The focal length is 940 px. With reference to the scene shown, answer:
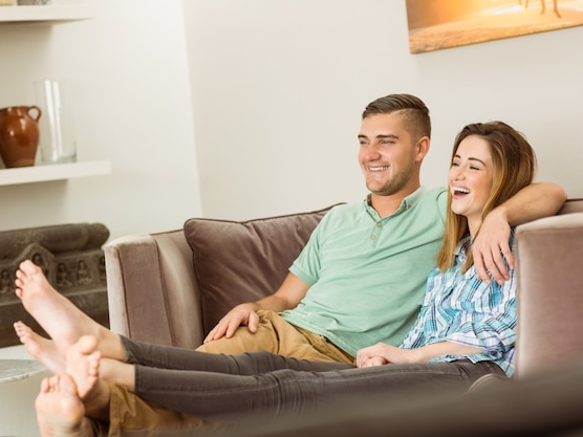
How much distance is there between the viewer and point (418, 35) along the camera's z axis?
304cm

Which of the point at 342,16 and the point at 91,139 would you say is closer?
the point at 342,16

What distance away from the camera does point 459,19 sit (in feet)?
9.35

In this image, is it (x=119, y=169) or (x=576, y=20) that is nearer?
(x=576, y=20)

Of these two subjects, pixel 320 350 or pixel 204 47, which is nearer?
pixel 320 350

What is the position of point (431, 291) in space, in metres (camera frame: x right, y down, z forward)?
(0.32, 0.17, 2.18)

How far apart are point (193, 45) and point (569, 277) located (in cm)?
296

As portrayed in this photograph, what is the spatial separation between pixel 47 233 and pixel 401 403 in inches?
143

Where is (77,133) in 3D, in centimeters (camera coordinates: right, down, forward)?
(-95, -38, 416)

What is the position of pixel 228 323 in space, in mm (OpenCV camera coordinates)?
(-152, 250, 2243)

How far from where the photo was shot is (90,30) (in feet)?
13.7

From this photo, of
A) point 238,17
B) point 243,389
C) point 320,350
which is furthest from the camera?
point 238,17

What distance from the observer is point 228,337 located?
2214 mm

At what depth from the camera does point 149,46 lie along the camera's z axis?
430 cm

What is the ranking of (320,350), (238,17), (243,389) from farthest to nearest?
1. (238,17)
2. (320,350)
3. (243,389)

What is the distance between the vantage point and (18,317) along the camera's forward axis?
3.61 m

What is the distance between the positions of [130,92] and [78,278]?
3.16 feet

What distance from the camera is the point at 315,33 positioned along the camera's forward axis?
141 inches

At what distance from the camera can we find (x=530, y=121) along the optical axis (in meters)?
2.71

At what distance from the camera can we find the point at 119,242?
7.70 feet

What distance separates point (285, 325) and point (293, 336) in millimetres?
51

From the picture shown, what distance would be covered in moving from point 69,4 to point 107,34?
0.29 metres

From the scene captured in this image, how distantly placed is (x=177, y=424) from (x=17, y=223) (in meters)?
2.57
